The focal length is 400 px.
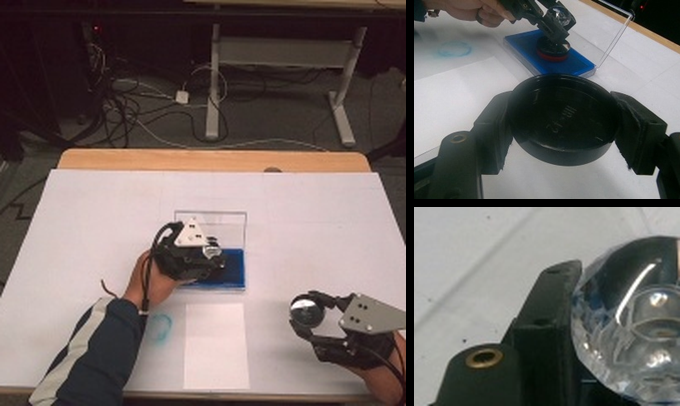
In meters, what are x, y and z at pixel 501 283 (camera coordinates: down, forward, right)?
(-0.010, 0.187, -0.019)

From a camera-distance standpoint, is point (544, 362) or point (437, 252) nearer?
point (544, 362)

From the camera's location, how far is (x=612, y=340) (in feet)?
0.283

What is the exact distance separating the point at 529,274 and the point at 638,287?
100 millimetres

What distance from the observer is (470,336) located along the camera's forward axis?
0.571 feet

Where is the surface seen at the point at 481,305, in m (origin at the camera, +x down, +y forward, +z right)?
(0.000, 0.182, -0.027)

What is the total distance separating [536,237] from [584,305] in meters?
0.114

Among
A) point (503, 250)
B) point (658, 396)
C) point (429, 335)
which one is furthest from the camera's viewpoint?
point (503, 250)

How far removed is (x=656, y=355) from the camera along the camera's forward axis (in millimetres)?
82

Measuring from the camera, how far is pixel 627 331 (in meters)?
0.086

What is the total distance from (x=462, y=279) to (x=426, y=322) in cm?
2.5

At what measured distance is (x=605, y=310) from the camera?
0.090 metres

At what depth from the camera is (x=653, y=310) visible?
0.288 feet

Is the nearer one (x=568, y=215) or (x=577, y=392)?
(x=577, y=392)

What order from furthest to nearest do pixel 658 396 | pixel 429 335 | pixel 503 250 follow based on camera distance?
1. pixel 503 250
2. pixel 429 335
3. pixel 658 396

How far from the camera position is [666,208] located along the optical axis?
0.192 metres

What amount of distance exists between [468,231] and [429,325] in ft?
0.181

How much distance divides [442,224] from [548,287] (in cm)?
13.8

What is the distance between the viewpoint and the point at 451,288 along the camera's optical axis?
19.2 centimetres

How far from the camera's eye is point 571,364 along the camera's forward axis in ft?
0.283

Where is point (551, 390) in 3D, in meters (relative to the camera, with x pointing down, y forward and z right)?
(0.017, 0.083, 0.001)

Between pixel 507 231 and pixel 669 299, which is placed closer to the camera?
pixel 669 299

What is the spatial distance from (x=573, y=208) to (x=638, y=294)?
12.5 centimetres
